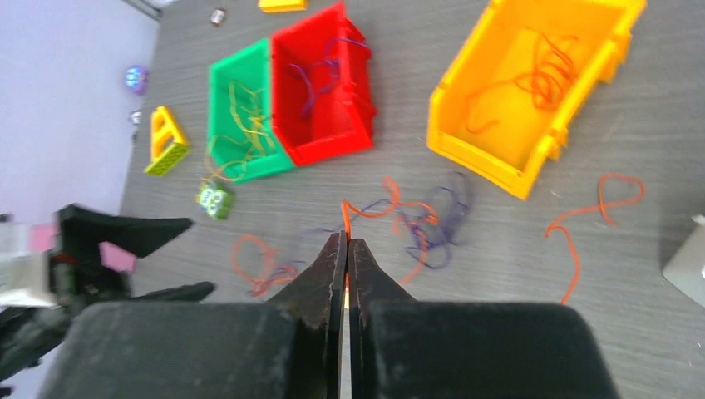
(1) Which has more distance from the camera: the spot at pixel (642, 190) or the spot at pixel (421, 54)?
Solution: The spot at pixel (421, 54)
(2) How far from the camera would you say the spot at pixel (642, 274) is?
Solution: Approx. 31.8 centimetres
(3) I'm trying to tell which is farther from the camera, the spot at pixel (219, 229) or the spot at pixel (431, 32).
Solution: The spot at pixel (219, 229)
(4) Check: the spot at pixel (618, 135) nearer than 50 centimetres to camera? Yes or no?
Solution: Yes
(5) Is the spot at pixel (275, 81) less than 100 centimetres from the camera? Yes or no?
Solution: Yes
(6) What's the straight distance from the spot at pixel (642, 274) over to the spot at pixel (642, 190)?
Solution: Approx. 7.6 centimetres
